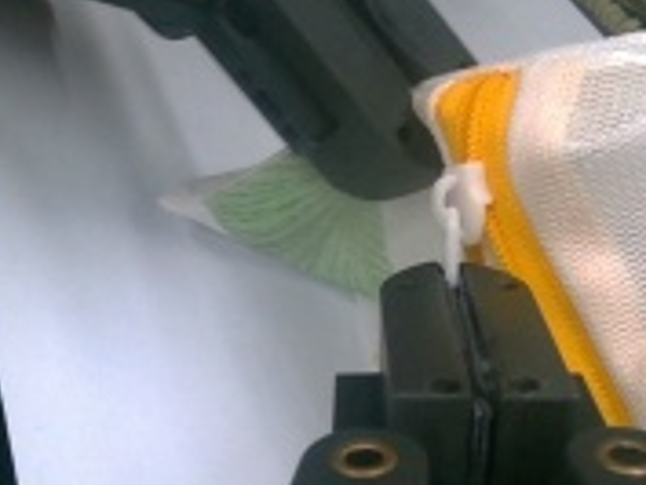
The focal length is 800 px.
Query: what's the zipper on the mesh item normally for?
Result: It's for opening and closing the mesh item.
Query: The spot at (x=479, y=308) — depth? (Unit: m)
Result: 0.089 meters.
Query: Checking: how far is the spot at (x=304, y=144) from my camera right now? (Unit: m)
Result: 0.124 meters.
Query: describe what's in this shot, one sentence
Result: A black gripper holds the white pull of an orange zipper on a white mesh item, with another dark robot part and a green fan-shaped item behind it on a pale surface.
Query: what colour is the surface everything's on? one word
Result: White
